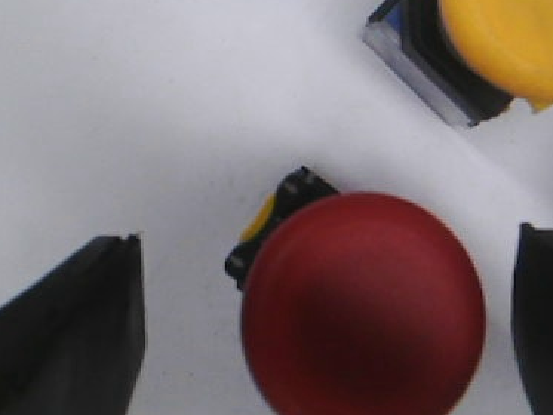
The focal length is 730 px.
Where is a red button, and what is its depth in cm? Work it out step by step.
Position in the image: (363, 311)
Endpoints: (242, 320), (484, 320)
Size in pixels = 484 − 242 = 242 px
Physical size ≈ 3.8 cm
Depth = focal length × physical size / size in pixels = 730 × 3.8 / 242 = 11.5 cm
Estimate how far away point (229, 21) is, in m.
0.188
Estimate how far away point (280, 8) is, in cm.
18.9
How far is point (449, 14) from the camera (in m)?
0.120
